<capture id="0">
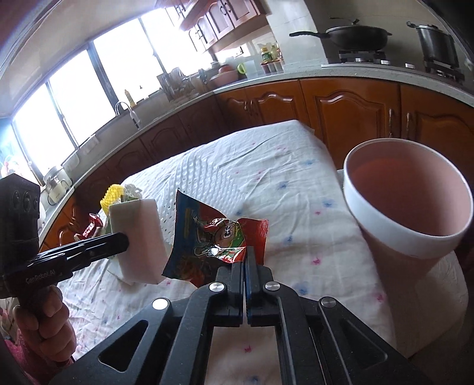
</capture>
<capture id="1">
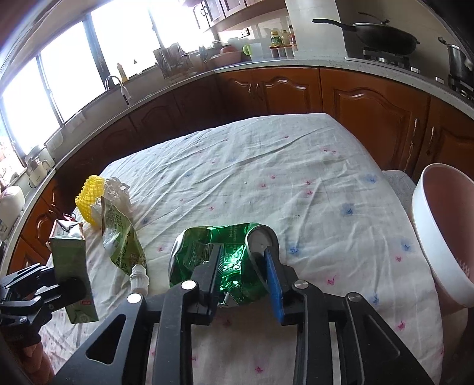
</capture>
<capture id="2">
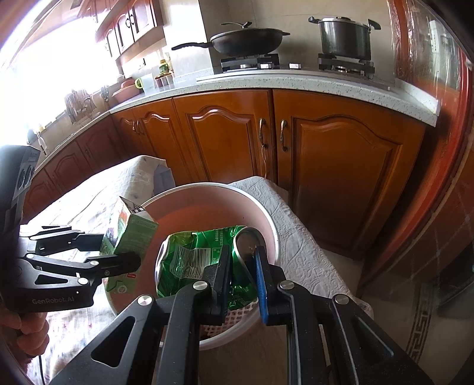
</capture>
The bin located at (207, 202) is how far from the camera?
25.8 cm.

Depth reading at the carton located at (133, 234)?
13.8 cm.

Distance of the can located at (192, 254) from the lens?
12.6 cm.

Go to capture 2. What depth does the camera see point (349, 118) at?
38.1 cm.

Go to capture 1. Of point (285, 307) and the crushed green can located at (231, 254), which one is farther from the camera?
The crushed green can located at (231, 254).

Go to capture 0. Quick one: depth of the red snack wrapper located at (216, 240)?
12.7 cm.

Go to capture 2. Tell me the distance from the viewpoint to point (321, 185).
59.1 cm.

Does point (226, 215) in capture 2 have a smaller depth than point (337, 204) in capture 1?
No.

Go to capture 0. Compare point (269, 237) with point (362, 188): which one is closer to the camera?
Point (269, 237).

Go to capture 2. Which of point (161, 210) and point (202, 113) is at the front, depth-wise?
Point (161, 210).

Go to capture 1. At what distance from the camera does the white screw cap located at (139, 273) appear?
13.1 cm.

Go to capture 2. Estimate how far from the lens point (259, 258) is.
10.0 cm.

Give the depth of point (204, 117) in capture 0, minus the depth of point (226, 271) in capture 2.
130.6 cm.

